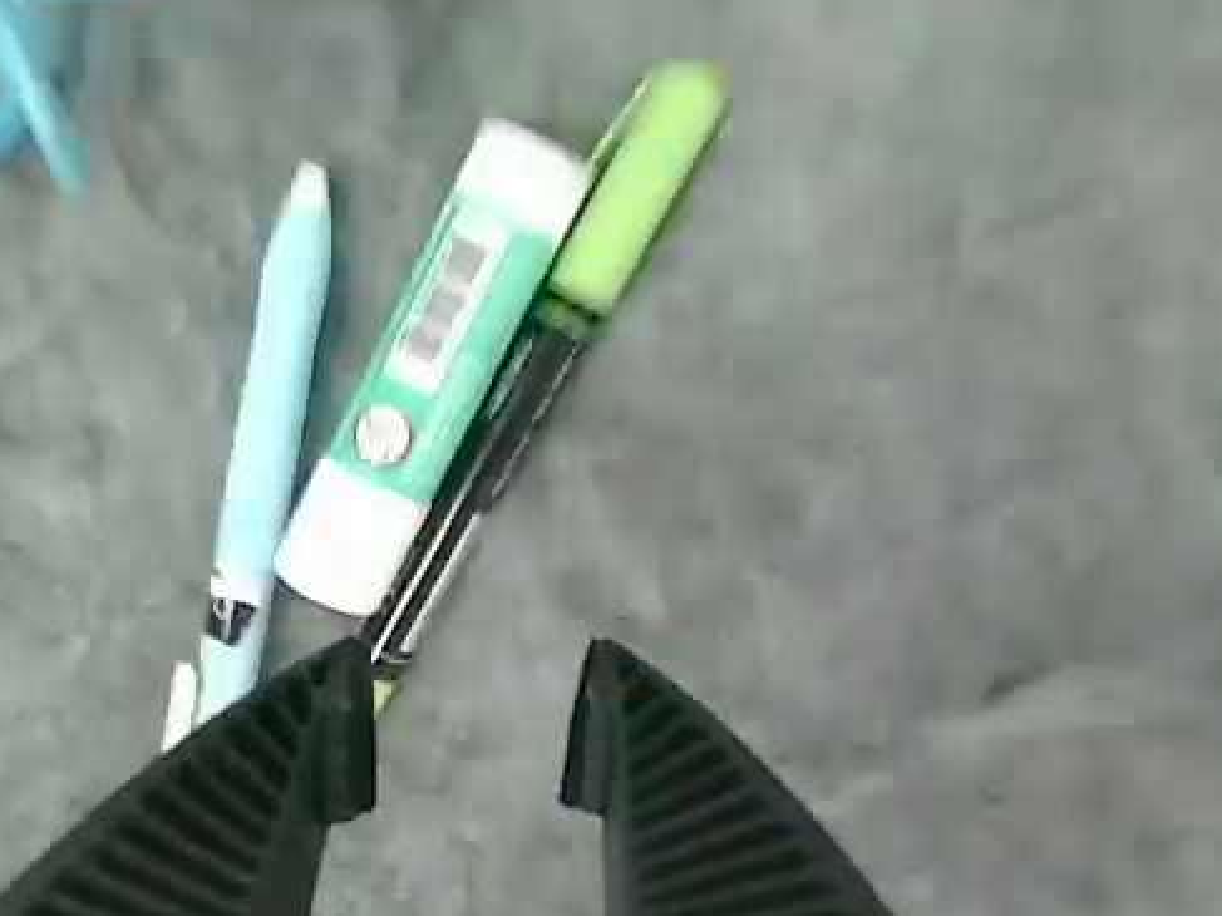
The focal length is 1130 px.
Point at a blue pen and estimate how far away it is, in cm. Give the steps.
Location: (257, 460)
Opposite edges: (232, 453), (298, 467)
Size in pixels = √((298 − 232)² + (467 − 453)²) = 67 px
Real size ≈ 1.1 cm
Distance = focal length × real size ÷ size in pixels = 1130 × 1.1 ÷ 67 = 18.6 cm
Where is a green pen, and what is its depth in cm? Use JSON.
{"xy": [641, 174], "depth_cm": 18.2}
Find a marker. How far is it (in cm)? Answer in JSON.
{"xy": [520, 410], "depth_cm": 18.7}
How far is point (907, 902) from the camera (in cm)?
22.0
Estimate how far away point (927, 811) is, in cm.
21.6
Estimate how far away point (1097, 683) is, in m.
0.21
